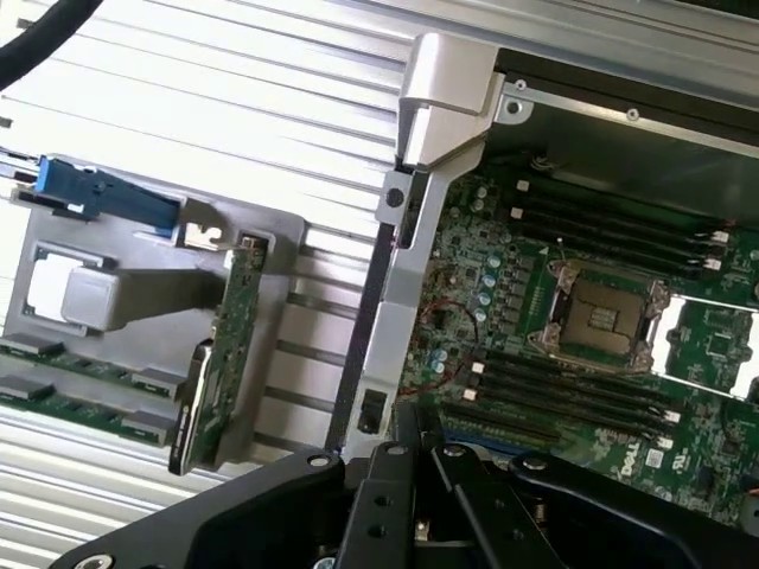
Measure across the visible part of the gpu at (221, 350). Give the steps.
Physical size ~ 16.3 cm
Opposite edges: (189, 470), (253, 237)
Size in the image = sqrt((253 - 189)**2 + (470 - 237)**2) = 242 px
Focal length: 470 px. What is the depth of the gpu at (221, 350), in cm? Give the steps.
Distance = focal length * physical size / size in the image = 470 * 16.3 / 242 = 31.7 cm
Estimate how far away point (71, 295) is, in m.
0.23
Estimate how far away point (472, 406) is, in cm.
35.5
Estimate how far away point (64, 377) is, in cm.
37.4
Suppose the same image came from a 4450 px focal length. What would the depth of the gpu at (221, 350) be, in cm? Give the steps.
Distance = focal length * physical size / size in the image = 4450 * 16.3 / 242 = 299.7 cm
